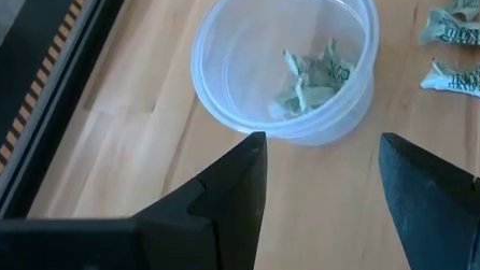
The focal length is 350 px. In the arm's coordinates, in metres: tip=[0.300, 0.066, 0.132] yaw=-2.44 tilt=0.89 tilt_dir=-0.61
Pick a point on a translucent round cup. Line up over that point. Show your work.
Translucent round cup: at (269, 17)
Going straight down, the gripper lands at: (372, 211)
Offset right in the picture ≈ -0.046 m
Offset up in the picture ≈ 0.113 m
Picture right, in the arm's axes = (cos(yaw), sin(yaw)) = (cos(-2.44), sin(-2.44)) = (-0.764, -0.645)
Picture up, in the arm's axes = (-sin(yaw), cos(yaw)) = (0.645, -0.764)
Move = offset right × picture right + offset up × picture up = -0.046 × (-0.764, -0.645) + 0.113 × (0.645, -0.764) = (0.108, -0.057) m
New position = tip + move = (0.300, 0.066) + (0.108, -0.057) = (0.408, 0.009) m
Length of the move = √(0.108² + (-0.057)²) = 0.122 m
Already lined up (within 0.02 m)? 0.122 ≥ 0.02, so no
